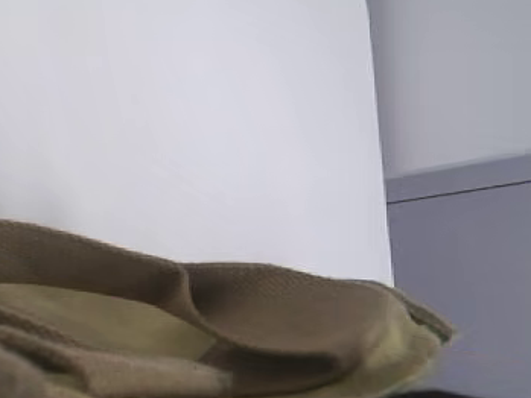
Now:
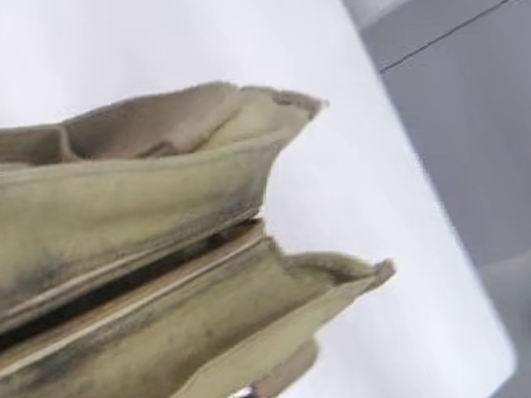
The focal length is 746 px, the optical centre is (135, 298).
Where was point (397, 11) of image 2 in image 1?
[424, 178]
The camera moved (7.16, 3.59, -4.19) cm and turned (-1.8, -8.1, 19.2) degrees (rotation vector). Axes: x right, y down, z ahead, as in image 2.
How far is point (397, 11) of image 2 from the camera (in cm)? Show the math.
In image 1: (424, 178)
Lens distortion: small
Corrected for the turn = (424, 178) rotated by (1.8, 8.1, -19.2) degrees = (488, 32)
Disparity in x = 488 − 397 = 91 px
Pixels from centre = 488 − 135 = 353 px
Depth = (focal length × move right − pixels from centre × move ahead) ÷ disparity = (746 × 7.16 − 353 × (-4.19)) ÷ 91 = (5341.36 − (-1479.07)) ÷ 91 = 6820.43 ÷ 91 = 74.9 cm
